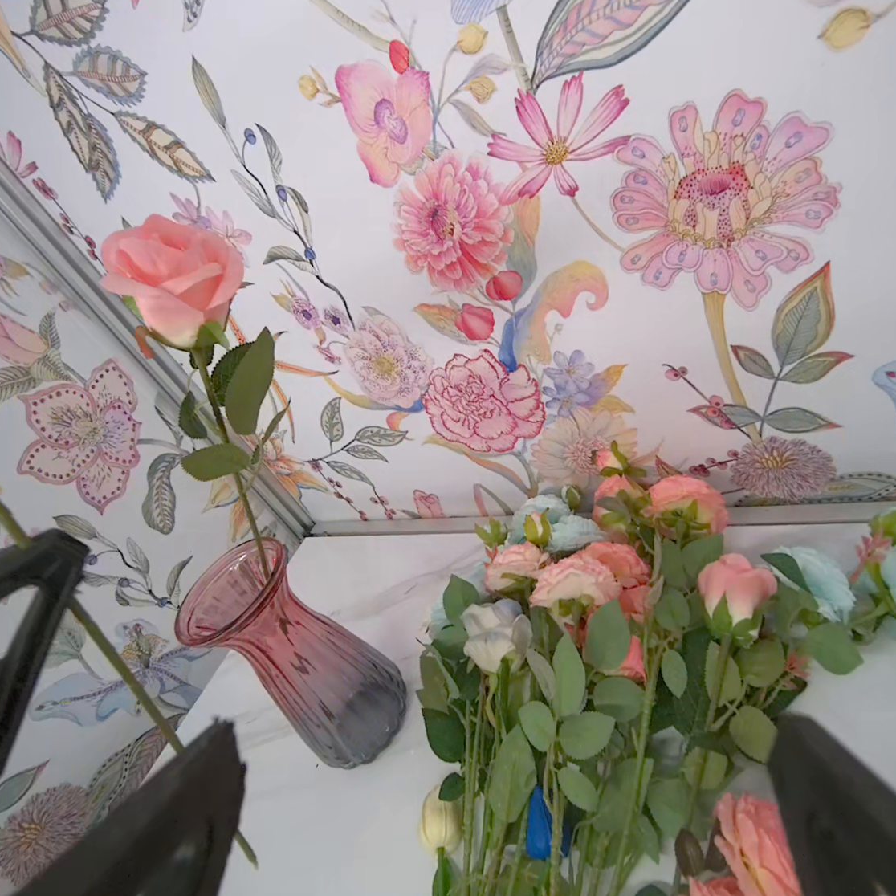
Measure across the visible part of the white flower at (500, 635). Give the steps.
Physical size ≈ 5.5 cm
Edge pixels: (466, 642), (530, 630)
Apparent size = √((530 - 466)² + (642 - 630)²) = 65 px
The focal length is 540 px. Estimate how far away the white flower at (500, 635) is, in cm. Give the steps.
Depth = focal length × physical size / apparent size = 540 × 5.5 / 65 = 45.7 cm
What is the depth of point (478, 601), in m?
0.50
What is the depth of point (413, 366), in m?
0.59
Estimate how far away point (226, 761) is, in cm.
9.1
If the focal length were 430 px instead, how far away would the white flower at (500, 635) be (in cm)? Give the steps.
Depth = focal length × physical size / apparent size = 430 × 5.5 / 65 = 36.4 cm
